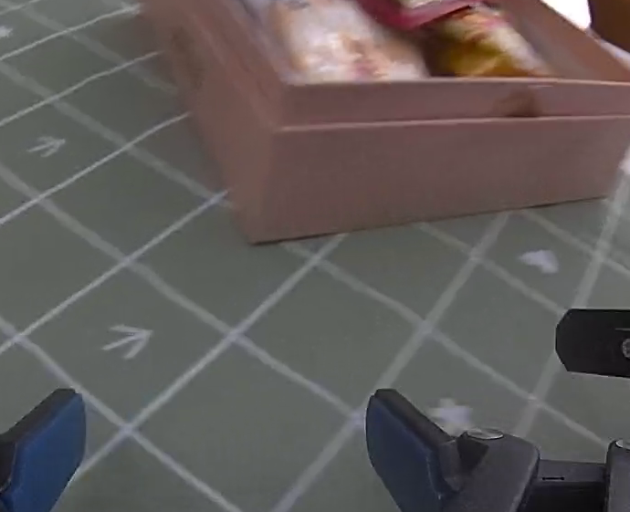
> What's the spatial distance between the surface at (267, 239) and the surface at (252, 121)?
Just about 4.5 cm.
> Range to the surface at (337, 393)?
About 21.5 cm from the camera.
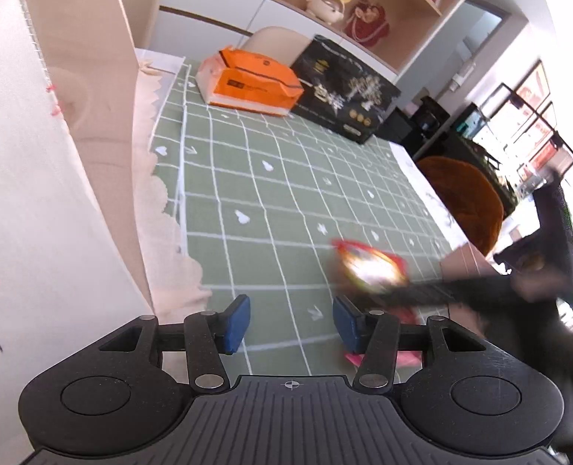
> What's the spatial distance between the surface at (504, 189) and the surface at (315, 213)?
Just about 215.2 cm.
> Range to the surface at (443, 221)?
About 59.4 cm from the camera.
